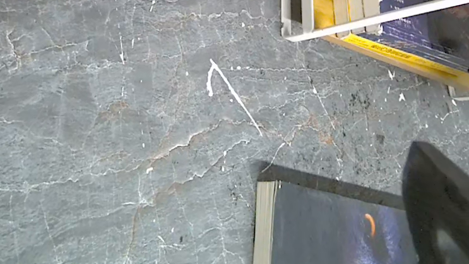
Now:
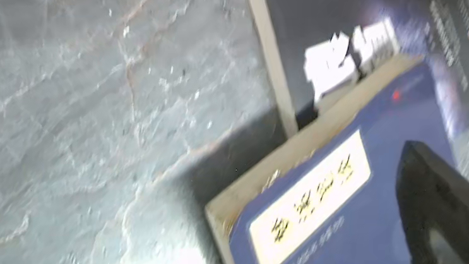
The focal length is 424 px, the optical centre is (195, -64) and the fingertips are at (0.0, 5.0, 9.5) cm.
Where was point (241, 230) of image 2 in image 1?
out of view
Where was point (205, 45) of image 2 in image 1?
[207, 221]
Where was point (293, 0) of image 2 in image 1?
[296, 216]
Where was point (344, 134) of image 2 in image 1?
out of view
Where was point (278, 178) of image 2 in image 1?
out of view
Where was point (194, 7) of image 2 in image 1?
[210, 176]
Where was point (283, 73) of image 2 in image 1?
out of view
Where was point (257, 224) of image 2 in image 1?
out of view
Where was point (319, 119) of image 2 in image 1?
out of view
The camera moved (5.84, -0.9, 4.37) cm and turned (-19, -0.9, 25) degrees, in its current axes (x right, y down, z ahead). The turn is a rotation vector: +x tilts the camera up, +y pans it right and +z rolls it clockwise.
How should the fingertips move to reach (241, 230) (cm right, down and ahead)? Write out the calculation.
Match in image 1: out of view, so can't triangulate
Estimated depth ≈ 22.0 cm
Right of the camera ≈ 2.4 cm
Down from the camera ≈ 14.3 cm
From the fingertips = (right, down, depth) - fingertips = (2.4, 14.3, 22.0) - (0.0, 5.0, 9.5) = (2.4, 9.3, 12.5) cm
Between the fingers? no
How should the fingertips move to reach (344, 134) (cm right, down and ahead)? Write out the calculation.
Match in image 1: out of view, so can't triangulate
Estimated depth ≈ 25.9 cm
Right of the camera ≈ 9.1 cm
Down from the camera ≈ 11.3 cm
From the fingertips = (right, down, depth) - fingertips = (9.1, 11.3, 25.9) - (0.0, 5.0, 9.5) = (9.1, 6.3, 16.4) cm
Between the fingers? no
